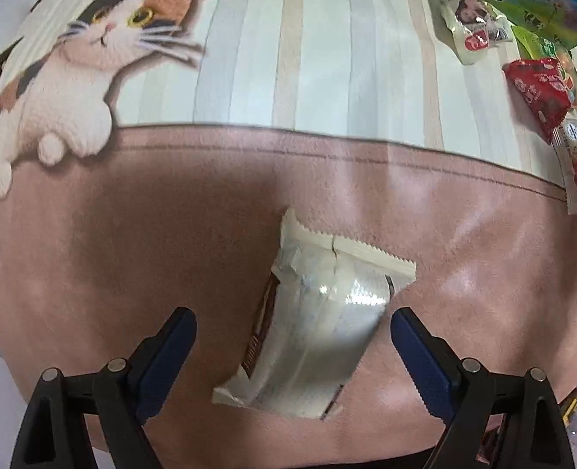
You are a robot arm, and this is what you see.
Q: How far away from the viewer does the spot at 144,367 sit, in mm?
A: 62 millimetres
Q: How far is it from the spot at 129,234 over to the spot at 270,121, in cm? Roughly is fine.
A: 10 centimetres
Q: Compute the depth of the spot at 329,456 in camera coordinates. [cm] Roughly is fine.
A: 16 centimetres
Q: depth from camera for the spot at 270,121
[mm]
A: 128 millimetres
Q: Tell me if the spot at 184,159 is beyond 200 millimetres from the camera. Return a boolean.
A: false
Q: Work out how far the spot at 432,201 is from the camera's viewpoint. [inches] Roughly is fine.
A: 5 inches
